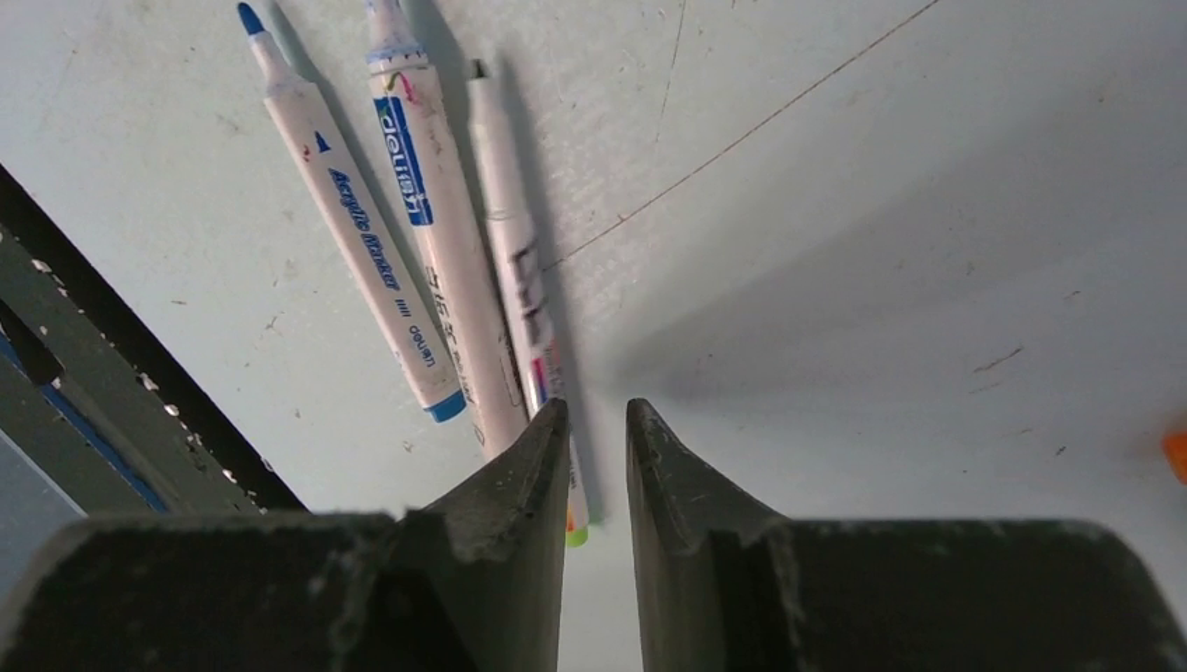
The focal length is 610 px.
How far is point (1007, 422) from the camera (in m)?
0.128
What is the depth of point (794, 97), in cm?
11.3
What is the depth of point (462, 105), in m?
0.136
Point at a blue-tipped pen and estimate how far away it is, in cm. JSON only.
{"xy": [254, 27], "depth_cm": 13.7}
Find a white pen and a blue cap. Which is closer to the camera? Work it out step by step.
White pen: pixel (406, 84), depth ≈ 12.3 cm
Blue cap: pixel (443, 412), depth ≈ 16.9 cm
Depths: 12.3 < 16.9
Closer: white pen
